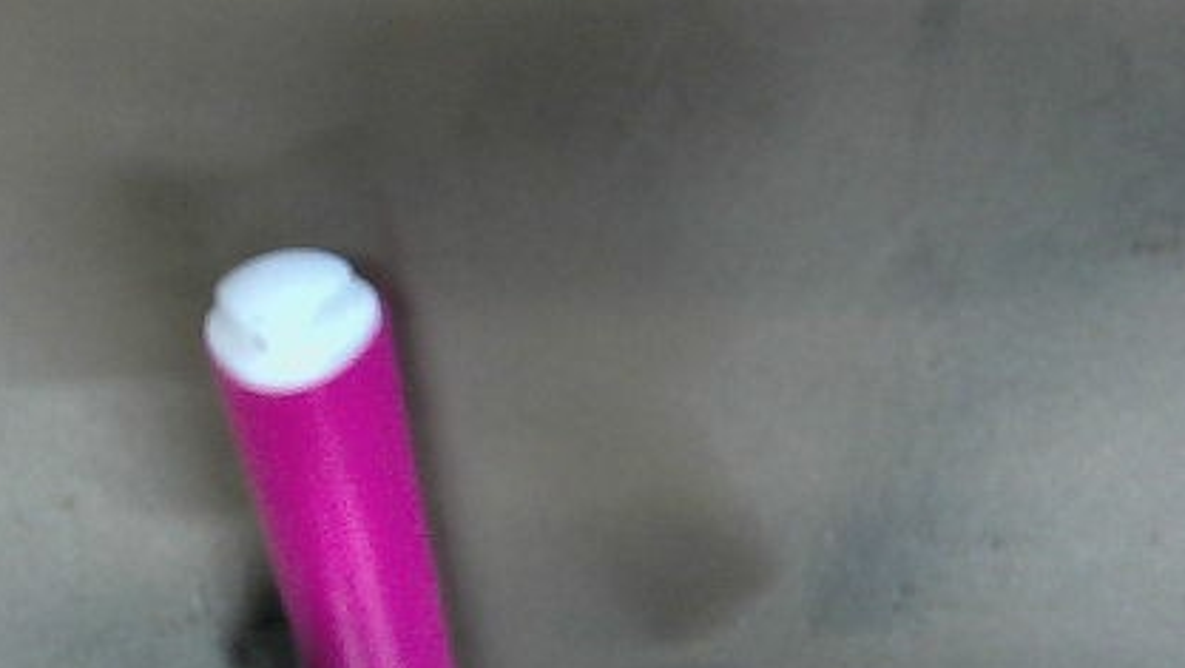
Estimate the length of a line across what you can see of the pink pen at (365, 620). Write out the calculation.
True span ≈ 1.5 cm
Edge pixels: (298, 641), (439, 599)
Apparent span = √((439 - 298)² + (641 - 599)²) = 147 px
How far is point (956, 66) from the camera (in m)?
0.115
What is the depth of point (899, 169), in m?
0.120
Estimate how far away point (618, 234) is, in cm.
12.1
